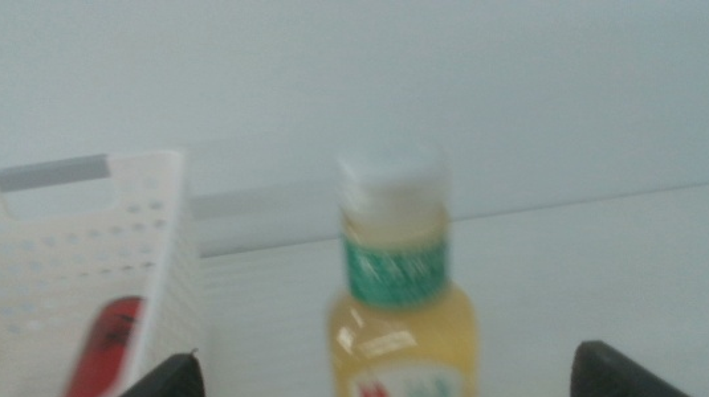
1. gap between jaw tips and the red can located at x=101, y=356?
33.4 cm.
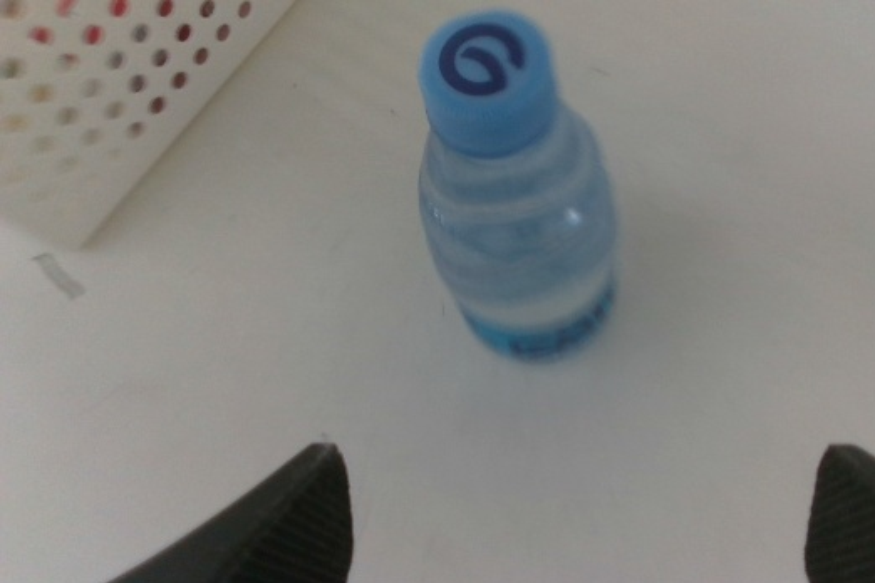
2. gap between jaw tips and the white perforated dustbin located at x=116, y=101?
30.0 cm.
